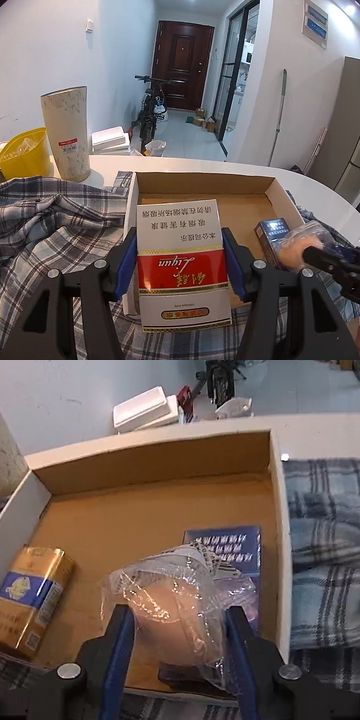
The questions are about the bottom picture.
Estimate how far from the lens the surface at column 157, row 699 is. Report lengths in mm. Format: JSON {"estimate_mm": 156}
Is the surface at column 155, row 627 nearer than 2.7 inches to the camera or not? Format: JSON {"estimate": false}
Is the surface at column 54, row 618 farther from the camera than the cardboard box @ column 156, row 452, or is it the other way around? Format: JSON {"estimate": "cardboard box @ column 156, row 452"}
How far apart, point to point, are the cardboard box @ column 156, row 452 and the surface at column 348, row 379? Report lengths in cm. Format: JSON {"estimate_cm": 249}
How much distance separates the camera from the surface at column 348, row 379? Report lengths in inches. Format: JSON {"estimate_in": 76}
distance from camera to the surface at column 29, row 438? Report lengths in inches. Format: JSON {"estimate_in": 36}
